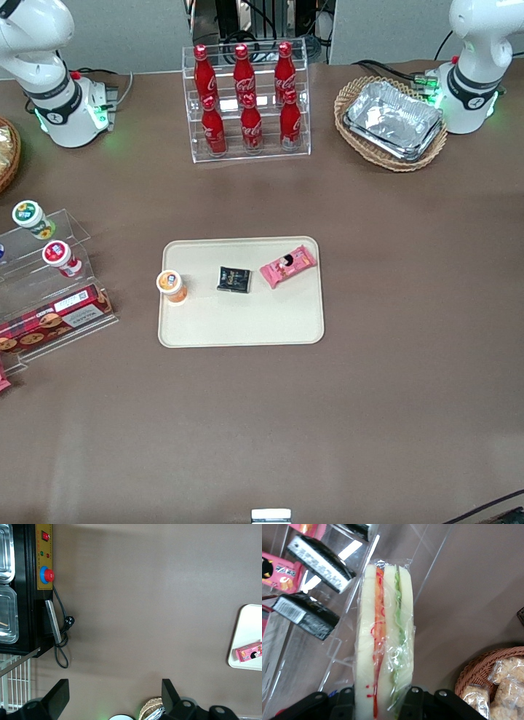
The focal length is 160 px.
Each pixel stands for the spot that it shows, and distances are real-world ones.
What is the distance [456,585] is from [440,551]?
8.1 cm

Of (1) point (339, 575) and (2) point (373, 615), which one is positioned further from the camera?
(1) point (339, 575)

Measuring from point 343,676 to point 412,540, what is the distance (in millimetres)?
342

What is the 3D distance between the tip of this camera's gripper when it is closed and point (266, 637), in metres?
0.20

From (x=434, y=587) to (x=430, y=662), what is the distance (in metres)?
0.19

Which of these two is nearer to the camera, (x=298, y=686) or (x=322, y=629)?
(x=322, y=629)

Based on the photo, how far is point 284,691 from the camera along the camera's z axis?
1.234 ft

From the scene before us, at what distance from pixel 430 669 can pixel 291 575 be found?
0.36m

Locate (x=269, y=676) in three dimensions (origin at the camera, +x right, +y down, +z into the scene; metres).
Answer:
(-0.255, 0.112, 0.319)

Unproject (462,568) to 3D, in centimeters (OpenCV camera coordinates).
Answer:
(14.7, -11.7, 34.1)

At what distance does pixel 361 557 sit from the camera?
1.023ft

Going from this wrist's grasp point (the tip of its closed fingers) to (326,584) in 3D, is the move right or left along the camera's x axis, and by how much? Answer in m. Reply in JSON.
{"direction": "left", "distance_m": 0.073}

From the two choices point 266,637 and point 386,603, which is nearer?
point 386,603

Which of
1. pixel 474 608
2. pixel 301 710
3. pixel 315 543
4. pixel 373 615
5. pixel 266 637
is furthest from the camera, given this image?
pixel 474 608

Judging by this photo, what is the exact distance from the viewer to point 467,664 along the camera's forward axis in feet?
1.34

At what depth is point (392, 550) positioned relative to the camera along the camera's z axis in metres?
0.32

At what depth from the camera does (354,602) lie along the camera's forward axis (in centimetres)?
33.6

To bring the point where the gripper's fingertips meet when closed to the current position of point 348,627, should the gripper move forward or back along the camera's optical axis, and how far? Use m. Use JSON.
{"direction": "forward", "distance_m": 0.193}

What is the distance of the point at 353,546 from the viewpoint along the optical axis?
11.97 inches

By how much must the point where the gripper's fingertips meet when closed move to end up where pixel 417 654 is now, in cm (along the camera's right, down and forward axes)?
(6.6, 2.7, 23.5)

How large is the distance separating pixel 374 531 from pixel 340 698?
183 millimetres

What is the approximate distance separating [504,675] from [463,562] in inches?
11.04

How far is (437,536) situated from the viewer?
31.9cm

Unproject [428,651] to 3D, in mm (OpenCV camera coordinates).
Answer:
(83, 72, 389)

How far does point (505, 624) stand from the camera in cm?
38.6

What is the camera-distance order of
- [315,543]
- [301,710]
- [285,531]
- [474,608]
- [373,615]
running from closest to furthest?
[301,710] < [373,615] < [315,543] < [285,531] < [474,608]

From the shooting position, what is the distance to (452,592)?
0.35 metres
